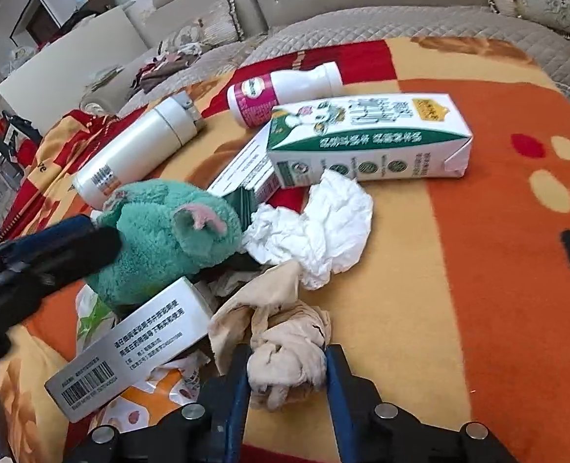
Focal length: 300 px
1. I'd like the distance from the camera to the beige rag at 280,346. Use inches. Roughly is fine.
4 inches.
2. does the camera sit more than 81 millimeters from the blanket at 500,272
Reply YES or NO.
YES.
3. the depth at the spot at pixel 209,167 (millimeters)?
310 millimeters.
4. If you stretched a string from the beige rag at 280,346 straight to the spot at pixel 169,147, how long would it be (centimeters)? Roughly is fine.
32 centimeters.
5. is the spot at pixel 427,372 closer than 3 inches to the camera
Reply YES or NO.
NO.
